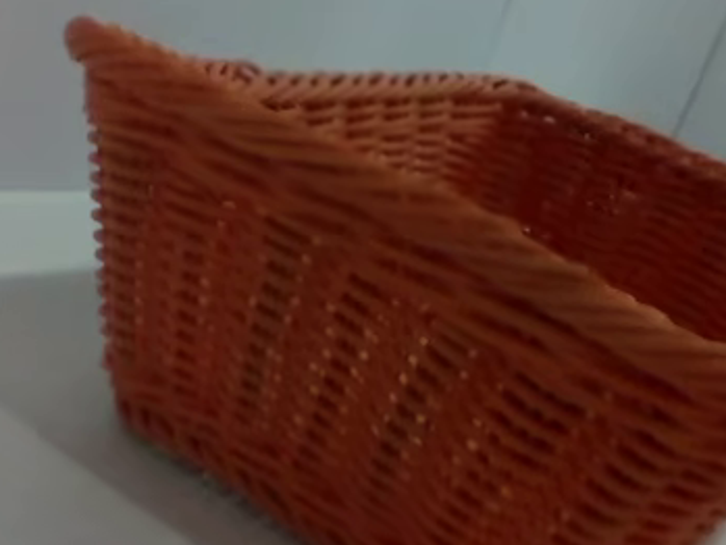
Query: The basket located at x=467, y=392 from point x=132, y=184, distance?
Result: About 9.8 centimeters.
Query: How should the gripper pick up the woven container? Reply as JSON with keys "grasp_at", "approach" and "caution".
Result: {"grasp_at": "the thick braided rim", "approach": "from above, one finger inside the wall and one outside", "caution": "grip gently and lift slowly, since the contents can't be seen and the weave may flex"}
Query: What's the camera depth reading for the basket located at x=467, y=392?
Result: The basket located at x=467, y=392 sits about 25.7 centimeters away.
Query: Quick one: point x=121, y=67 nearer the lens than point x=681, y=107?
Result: yes
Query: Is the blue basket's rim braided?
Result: Rim looks braided, but the basket's orange-red, not blue.
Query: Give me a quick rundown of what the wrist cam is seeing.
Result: An orange-red woven basket fills most of the view, sitting on a pale surface with a light-coloured panel or wall behind it. It's open at the top and runs out of frame on the right. The image is a bit blurry, and the bottom of the inside isn't visible.
